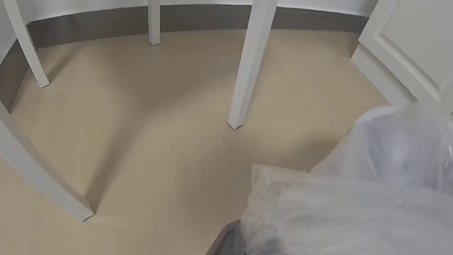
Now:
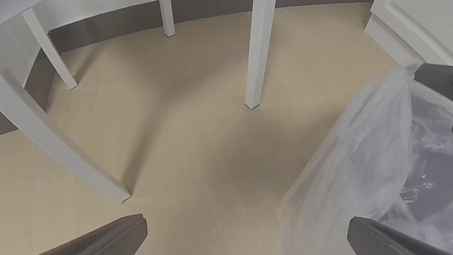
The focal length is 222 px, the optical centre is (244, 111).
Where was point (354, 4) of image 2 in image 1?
[342, 33]
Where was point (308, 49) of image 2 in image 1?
[295, 73]
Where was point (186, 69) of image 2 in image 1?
[167, 80]
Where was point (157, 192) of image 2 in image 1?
[124, 212]
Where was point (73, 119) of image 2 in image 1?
[40, 120]
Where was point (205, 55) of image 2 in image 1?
[189, 68]
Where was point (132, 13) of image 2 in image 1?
[118, 16]
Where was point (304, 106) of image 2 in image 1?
[289, 130]
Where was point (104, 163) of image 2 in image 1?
[67, 173]
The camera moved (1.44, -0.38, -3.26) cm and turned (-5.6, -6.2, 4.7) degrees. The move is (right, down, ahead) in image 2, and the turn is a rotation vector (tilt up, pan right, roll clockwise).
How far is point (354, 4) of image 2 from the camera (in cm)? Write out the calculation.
Same point in image 1: (342, 33)
Lens distortion: too large to triangulate
Depth ≈ 89.2 cm
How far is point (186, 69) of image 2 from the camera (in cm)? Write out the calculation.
Same point in image 1: (167, 80)
Lens distortion: small
Corrected for the turn = (167, 80) rotated by (5.6, 6.2, -4.7) degrees = (189, 64)
Parallax in y = 64 - 69 = -5 px, too small to triangulate
Depth ≈ 57.6 cm
